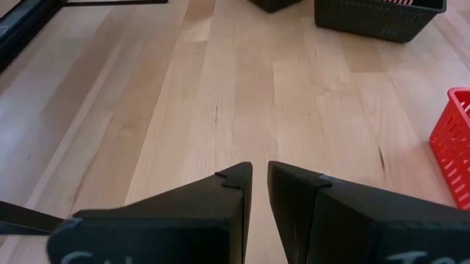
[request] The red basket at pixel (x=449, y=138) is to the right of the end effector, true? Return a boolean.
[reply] True
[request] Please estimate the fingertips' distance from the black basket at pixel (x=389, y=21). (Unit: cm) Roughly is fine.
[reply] 31
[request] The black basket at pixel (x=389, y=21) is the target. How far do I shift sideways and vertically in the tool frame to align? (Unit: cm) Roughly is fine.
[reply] right 18, up 9
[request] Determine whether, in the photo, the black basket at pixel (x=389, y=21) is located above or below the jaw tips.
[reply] Above
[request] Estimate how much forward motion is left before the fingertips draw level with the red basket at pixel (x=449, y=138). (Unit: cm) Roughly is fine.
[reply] 9
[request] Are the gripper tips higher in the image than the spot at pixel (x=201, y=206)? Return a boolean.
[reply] True
